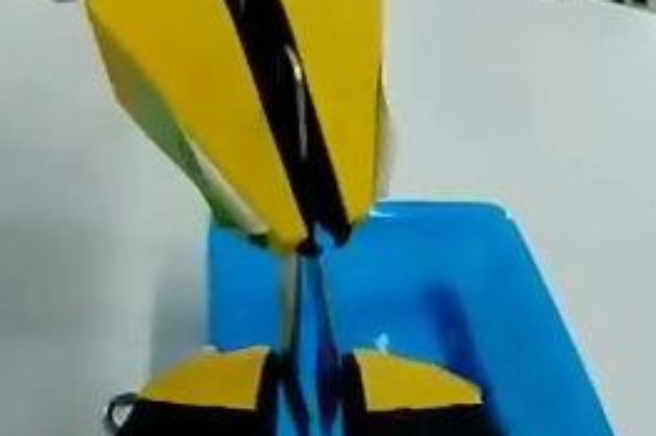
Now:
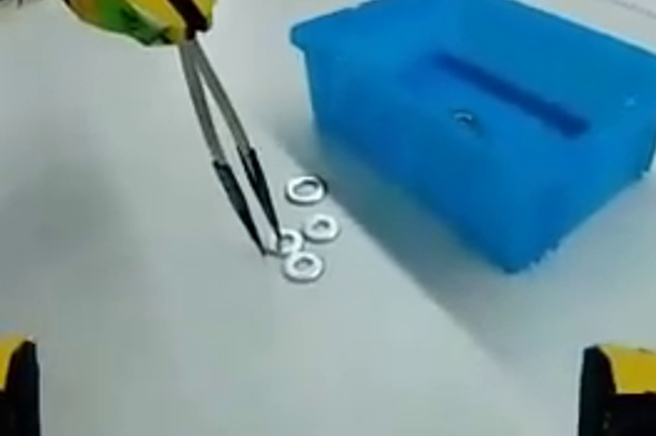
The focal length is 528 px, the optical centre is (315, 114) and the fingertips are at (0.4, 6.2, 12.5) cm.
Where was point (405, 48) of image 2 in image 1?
[410, 272]
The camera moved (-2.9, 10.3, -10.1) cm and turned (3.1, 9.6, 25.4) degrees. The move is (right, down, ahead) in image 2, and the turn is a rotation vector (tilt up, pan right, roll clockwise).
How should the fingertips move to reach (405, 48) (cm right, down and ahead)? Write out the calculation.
In image 1: (410, 272)
Lens distortion: small
With the camera's turn undone = (410, 272) rotated by (-3.1, -9.6, -25.4) degrees = (388, 262)
Shift in y = 262 - 48 = 214 px
Pixels from centre = 262 - 114 = 148 px
Depth = (focal length * move down - pixels from centre * move ahead) / shift = (528 * 10.3 - 148 * (-10.1)) / 214 = (5438.4 - (-1494.8)) / 214 = 6933.2 / 214 = 32.4 cm
Right of the camera = (x - centre x) * depth / focal length = (405 - 315) * 32.4 / 528 = 5.5 cm
Down from the camera = (y - centre y) * depth / focal length = (48 - 114) * 32.4 / 528 = -4.0 cm
Offset = (right, down, depth) - fingertips = (5.5, -4.0, 32.4) - (0.4, 6.2, 12.5) = (5.1, -10.2, 19.9) cm
Would closing now pinch that exact spot? no
